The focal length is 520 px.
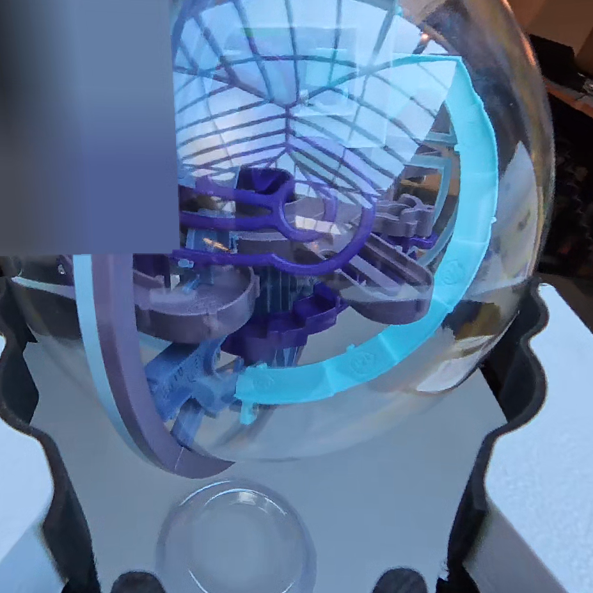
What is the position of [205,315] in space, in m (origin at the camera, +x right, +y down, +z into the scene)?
(-0.017, 0.003, 0.097)

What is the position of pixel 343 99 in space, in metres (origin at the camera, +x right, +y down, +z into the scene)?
(0.009, -0.038, 0.100)

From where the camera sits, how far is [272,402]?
0.111 metres

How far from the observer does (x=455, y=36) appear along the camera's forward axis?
0.107 meters

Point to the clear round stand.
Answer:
(235, 544)

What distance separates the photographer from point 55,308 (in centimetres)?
10.2

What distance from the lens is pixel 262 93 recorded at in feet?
0.318

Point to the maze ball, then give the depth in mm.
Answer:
[327, 187], 100 mm

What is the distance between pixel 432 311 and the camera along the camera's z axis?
0.362 feet

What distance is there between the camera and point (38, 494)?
0.227 ft

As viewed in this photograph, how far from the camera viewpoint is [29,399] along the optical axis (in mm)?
101

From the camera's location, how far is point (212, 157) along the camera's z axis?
9.5 centimetres

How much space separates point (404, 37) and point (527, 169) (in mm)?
39
